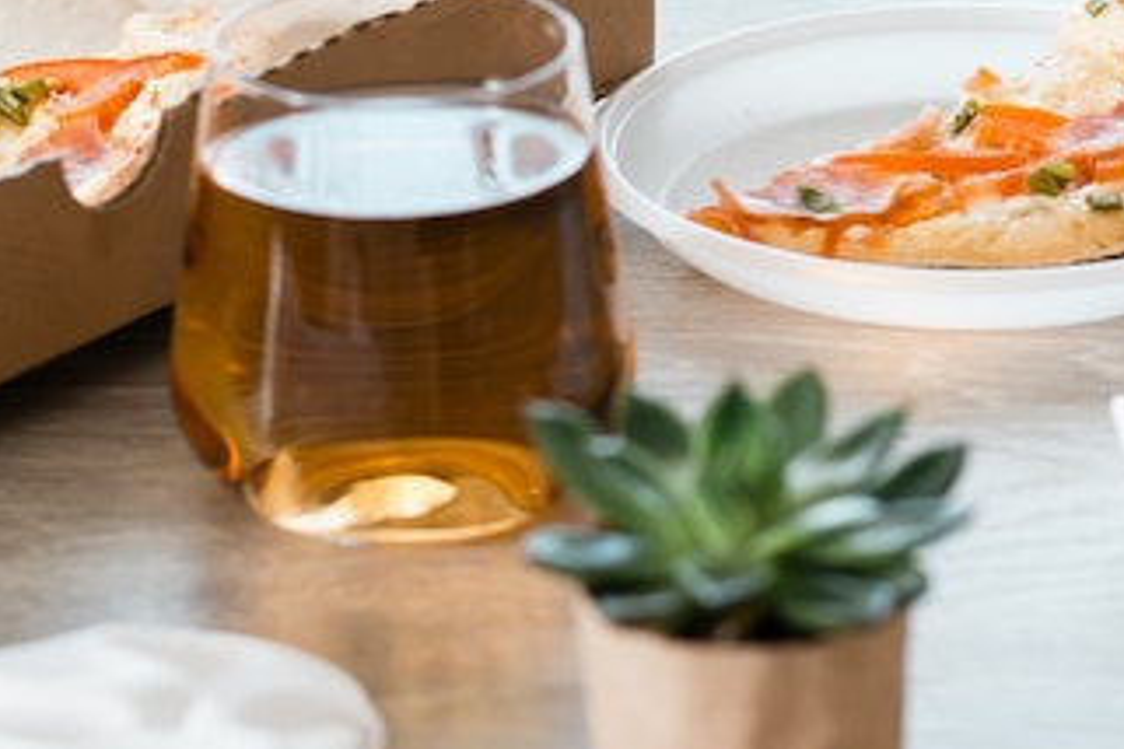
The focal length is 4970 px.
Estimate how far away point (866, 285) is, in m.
1.015
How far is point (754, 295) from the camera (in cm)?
104.1
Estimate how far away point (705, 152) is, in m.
1.113
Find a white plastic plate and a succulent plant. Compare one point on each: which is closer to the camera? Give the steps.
White plastic plate: at (838, 110), depth ≈ 113.9 cm
Succulent plant: at (744, 512), depth ≈ 78.6 cm
Depths: 78.6 < 113.9
Closer to the camera: succulent plant
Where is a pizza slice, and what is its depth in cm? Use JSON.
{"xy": [1097, 141], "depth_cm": 105.4}
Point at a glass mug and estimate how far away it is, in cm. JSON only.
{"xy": [393, 260], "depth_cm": 89.2}
